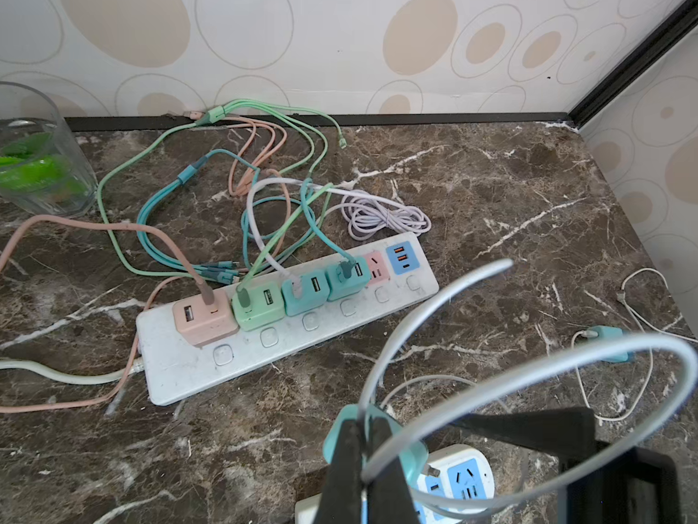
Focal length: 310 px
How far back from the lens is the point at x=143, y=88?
roughly 38.3 cm

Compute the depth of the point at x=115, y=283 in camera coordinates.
roughly 31.5 cm

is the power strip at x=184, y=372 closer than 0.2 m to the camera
no

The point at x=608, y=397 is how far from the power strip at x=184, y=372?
roughly 50.4 cm

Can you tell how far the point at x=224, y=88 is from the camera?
roughly 40.9 cm

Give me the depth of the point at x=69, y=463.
roughly 26.1 cm

